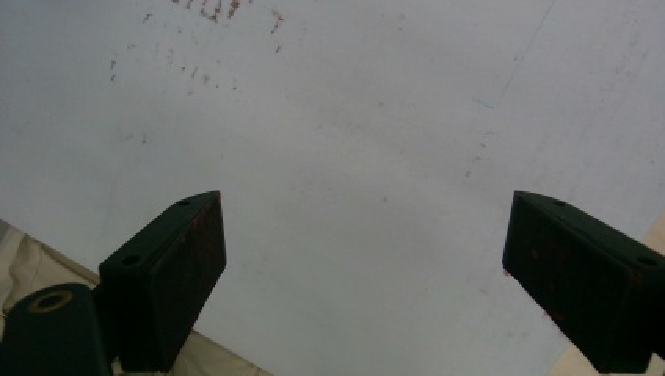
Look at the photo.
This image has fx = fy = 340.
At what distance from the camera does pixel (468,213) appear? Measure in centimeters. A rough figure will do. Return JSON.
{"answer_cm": 24}
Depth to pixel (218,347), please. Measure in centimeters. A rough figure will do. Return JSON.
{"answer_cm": 29}
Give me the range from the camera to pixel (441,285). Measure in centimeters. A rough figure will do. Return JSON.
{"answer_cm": 25}
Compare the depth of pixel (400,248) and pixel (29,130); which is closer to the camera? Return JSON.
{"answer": "pixel (400,248)"}
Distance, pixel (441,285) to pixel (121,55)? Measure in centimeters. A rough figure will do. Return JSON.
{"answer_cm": 31}
